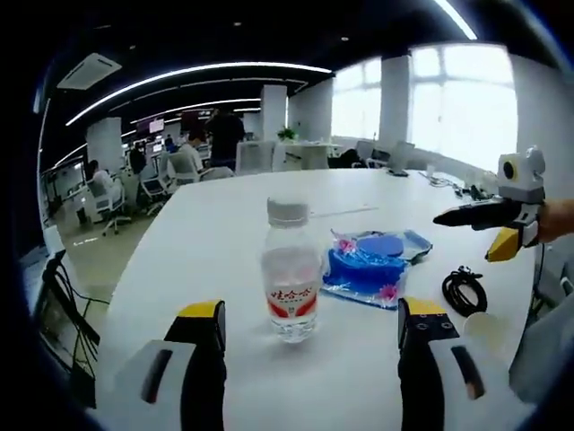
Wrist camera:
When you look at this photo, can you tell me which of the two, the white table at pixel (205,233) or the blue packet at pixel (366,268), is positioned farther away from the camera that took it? The farther one is the white table.
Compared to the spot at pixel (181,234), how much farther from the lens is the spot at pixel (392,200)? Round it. About 25 cm further away.
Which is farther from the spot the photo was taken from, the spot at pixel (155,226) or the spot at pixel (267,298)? That's the spot at pixel (155,226).
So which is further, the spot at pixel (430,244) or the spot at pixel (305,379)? That would be the spot at pixel (430,244).
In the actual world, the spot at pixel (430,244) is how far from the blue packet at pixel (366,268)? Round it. They're about 19 cm apart.
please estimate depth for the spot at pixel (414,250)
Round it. Estimated at 36 cm.
